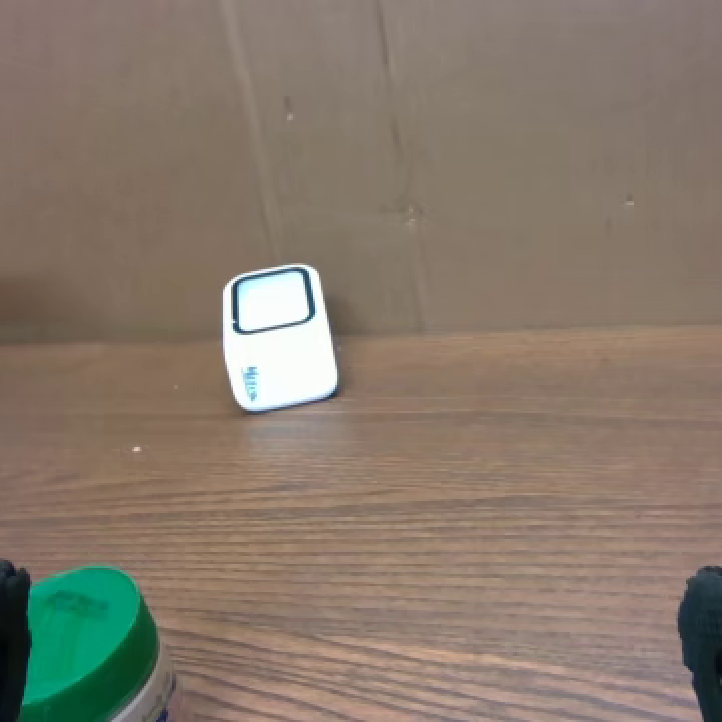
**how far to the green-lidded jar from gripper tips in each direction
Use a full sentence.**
The move that takes the tool tip to the green-lidded jar, in its own frame, is 9.3 cm to the left, 12.3 cm down and 8.5 cm forward.

